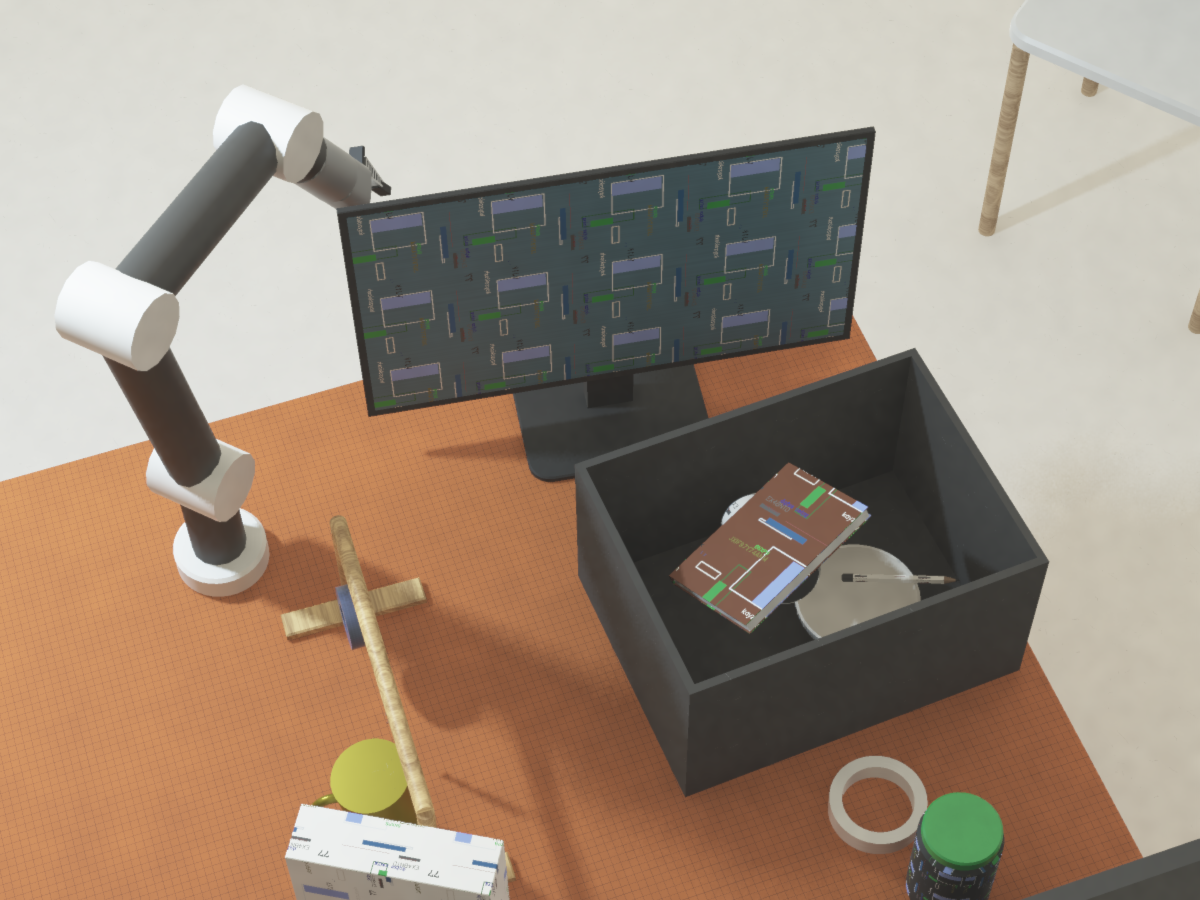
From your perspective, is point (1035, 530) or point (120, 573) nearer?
point (120, 573)

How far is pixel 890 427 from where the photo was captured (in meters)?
2.60

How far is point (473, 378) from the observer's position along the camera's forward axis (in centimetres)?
262.3

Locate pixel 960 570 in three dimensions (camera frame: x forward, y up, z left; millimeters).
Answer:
(2576, -135, -402)

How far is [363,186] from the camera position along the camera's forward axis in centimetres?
256.9

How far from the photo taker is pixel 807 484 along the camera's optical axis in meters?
2.42

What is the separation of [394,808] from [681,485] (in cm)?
49.5

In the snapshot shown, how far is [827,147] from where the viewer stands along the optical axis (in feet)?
7.95

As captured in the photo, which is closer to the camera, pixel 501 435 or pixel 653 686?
pixel 653 686

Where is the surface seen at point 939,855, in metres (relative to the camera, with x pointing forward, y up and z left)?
(2.252, -0.396, -0.331)

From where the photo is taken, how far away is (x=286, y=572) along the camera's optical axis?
2.61 metres

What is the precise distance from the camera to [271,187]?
12.826 ft

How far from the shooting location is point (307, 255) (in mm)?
3821

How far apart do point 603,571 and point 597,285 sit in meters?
0.32

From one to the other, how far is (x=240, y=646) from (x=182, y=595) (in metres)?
0.10

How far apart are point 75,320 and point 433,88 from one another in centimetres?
195.9

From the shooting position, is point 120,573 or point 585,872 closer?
point 585,872
